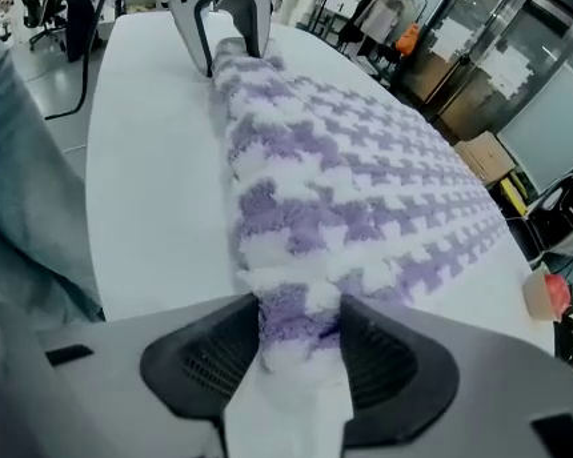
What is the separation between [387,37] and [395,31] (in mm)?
184

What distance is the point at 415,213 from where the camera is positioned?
0.19 m

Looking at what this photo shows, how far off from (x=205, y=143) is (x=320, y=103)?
0.16 m

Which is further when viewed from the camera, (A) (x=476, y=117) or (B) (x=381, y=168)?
(A) (x=476, y=117)

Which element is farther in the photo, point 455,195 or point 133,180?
point 455,195

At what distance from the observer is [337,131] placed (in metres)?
0.21

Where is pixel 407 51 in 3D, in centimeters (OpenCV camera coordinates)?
(167.9, -241.5, 185.9)

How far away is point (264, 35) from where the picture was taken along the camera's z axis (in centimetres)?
16.9

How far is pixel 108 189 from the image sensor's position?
0.12m

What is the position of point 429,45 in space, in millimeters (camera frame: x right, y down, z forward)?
(2122, -2627, 1808)

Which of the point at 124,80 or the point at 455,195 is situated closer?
the point at 124,80

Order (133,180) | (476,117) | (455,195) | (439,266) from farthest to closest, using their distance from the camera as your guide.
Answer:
(476,117), (455,195), (439,266), (133,180)

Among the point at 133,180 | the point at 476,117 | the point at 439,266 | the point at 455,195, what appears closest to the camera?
the point at 133,180

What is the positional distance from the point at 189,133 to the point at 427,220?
0.835ft

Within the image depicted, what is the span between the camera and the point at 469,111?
1.77 m

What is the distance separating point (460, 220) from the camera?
0.22 m

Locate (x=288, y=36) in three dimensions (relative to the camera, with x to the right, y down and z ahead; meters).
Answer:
(-0.001, -0.531, 0.411)

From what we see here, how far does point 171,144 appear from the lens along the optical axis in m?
0.14

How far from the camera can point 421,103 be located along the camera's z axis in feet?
7.62

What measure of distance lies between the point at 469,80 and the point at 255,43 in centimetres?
327.7

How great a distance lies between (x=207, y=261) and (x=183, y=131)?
0.387 feet

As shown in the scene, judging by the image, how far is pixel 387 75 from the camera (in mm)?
2601
